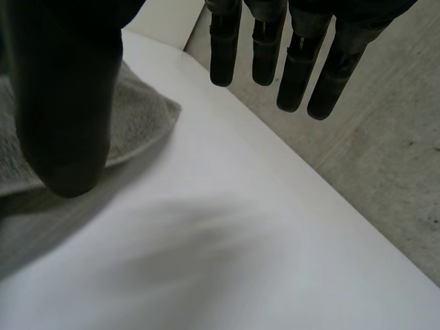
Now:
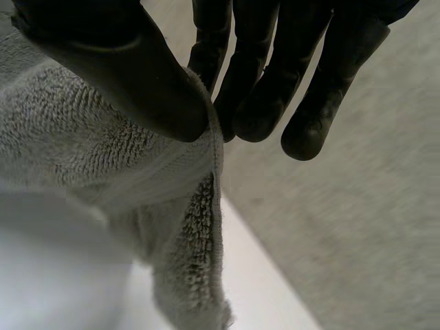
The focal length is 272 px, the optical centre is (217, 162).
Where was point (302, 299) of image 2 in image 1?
out of view
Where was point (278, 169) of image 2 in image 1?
out of view
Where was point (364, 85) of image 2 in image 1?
out of view
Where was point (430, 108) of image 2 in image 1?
out of view
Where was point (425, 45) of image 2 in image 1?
out of view
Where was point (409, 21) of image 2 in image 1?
out of view
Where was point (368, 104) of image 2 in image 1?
out of view
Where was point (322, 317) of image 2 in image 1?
out of view
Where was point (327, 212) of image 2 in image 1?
out of view
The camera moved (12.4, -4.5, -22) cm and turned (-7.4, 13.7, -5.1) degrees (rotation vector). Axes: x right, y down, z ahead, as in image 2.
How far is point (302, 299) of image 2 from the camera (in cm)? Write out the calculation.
Match in image 1: out of view, so can't triangulate
Depth ~ 70.5 cm
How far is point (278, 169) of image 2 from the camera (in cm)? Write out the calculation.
Match in image 1: out of view, so can't triangulate
Depth ~ 71.5 cm
